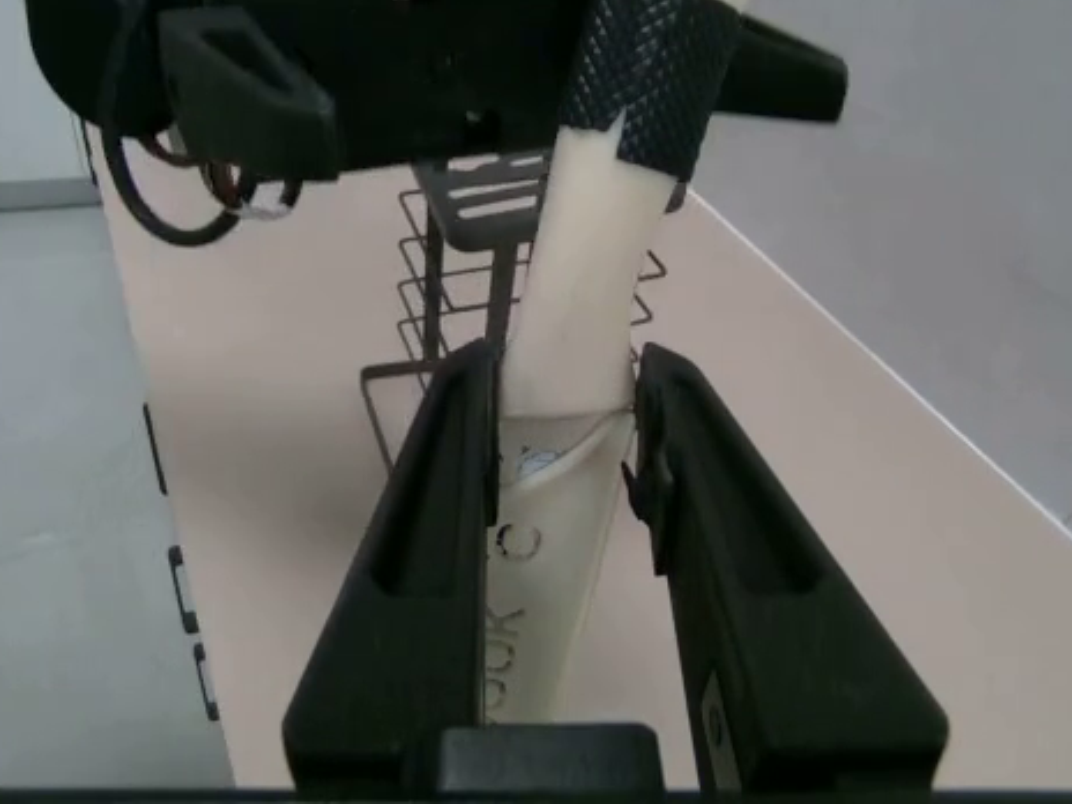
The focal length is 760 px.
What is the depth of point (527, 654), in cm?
13.6
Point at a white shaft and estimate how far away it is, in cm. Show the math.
Location: (569, 373)
Opposite edges: (502, 406), (632, 429)
Size in pixels = √((632 - 502)² + (429 - 406)²) = 132 px
Real size ≈ 2.1 cm
Distance = focal length × real size / size in pixels = 760 × 2.1 / 132 = 12.1 cm
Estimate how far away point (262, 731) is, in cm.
35.9
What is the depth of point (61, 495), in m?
1.299
